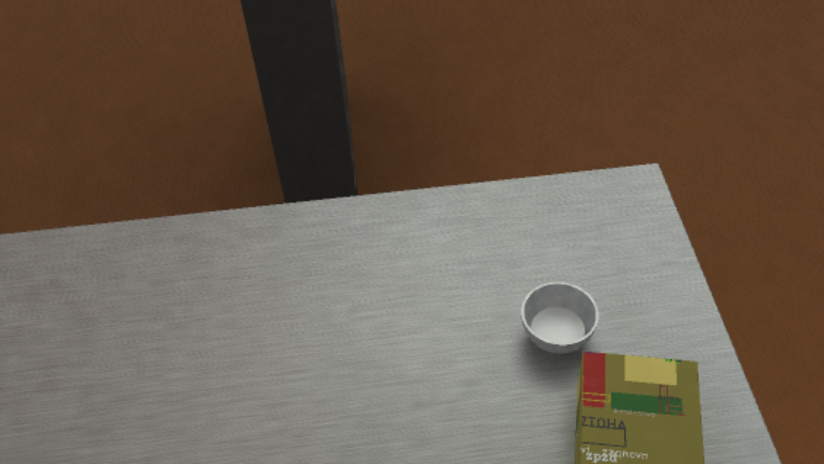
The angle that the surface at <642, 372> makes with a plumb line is 90°.
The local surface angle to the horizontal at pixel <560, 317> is 0°.
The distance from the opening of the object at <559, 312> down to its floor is 3.2 cm.
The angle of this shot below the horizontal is 49°.
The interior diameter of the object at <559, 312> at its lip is 8.2 cm.
